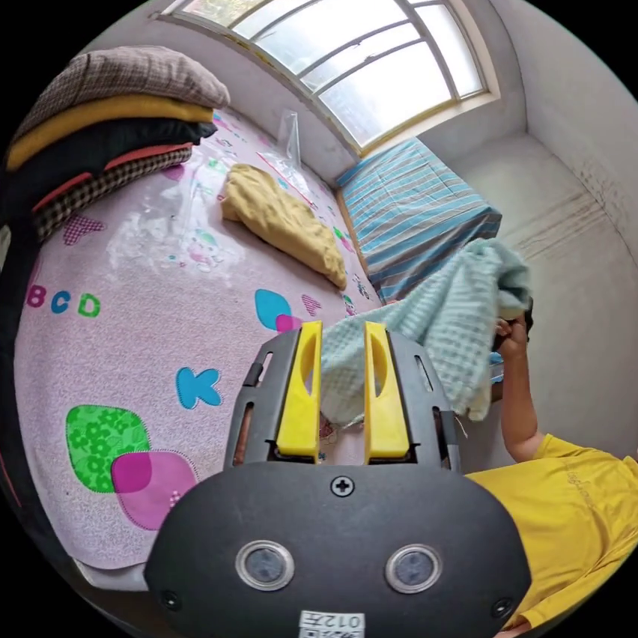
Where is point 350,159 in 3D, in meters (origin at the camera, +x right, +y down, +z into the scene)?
(0.339, -1.900, 2.100)

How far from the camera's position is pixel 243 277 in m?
0.635

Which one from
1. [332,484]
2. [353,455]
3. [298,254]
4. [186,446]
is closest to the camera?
[332,484]

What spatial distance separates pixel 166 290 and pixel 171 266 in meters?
0.075

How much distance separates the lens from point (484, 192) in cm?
171.8

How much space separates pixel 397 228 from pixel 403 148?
1.211 m

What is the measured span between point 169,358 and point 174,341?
0.039 metres

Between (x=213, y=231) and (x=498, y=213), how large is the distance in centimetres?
193.1

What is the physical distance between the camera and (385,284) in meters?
1.716

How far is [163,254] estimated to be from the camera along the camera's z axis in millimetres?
434

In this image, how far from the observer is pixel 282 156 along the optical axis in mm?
1470

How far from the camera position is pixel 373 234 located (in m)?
1.746

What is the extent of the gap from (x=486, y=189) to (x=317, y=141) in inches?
78.74

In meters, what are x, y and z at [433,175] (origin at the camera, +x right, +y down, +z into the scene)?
(1.024, -1.351, 1.522)

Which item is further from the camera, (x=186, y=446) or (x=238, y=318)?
(x=238, y=318)

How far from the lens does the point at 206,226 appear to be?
0.592 m

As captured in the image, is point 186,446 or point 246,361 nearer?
point 186,446

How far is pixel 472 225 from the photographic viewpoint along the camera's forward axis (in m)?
1.261

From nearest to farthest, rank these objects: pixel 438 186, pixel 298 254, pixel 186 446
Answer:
pixel 186 446
pixel 298 254
pixel 438 186

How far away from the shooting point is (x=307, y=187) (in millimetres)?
1595

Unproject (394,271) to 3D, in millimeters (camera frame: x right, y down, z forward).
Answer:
(611, -395, 1643)

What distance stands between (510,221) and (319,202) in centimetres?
203.3

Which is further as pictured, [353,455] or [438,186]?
[438,186]
